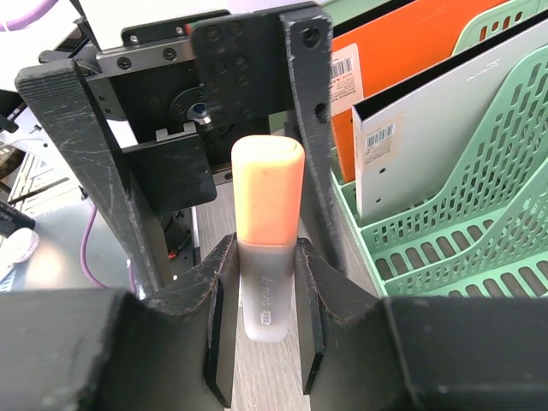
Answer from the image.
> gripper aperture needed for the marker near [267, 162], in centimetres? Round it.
Approximately 2cm
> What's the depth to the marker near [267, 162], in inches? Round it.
Approximately 4in
